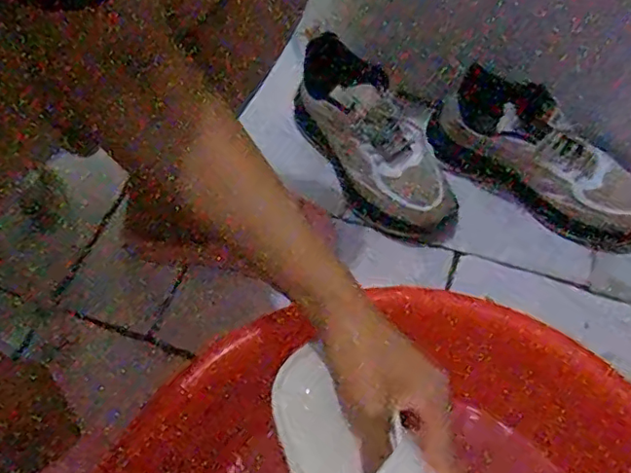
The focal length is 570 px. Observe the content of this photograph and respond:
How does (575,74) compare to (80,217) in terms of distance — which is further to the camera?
(575,74)

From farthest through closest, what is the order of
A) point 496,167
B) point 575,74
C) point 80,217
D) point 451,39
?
point 496,167 → point 451,39 → point 575,74 → point 80,217

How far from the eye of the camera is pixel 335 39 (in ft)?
2.084

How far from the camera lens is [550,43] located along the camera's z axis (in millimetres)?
495

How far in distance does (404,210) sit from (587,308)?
231mm

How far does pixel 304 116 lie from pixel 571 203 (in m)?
0.320

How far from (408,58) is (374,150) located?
10.7cm

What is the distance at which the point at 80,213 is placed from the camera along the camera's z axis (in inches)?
14.13

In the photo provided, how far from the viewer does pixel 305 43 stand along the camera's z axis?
64.5 cm

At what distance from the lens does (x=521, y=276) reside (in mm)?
672

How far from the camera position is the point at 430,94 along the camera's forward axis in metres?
0.631

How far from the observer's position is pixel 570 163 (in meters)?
0.613

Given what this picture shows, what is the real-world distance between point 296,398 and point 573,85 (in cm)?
37.3

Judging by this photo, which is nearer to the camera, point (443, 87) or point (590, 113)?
point (590, 113)

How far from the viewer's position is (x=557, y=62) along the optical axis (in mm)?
510

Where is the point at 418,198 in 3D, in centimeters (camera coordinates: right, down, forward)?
(11.7, -4.4, 65.3)

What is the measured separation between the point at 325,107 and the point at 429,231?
185mm

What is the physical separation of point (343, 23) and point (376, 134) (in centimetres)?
12.6

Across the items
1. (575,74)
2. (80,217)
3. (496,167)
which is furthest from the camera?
(496,167)

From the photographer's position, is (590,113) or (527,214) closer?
(590,113)

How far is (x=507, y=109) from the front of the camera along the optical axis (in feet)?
1.964

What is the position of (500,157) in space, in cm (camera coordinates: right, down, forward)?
(20.8, -9.0, 64.8)

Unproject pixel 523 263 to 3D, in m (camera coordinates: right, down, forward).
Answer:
(0.243, 0.031, 0.671)
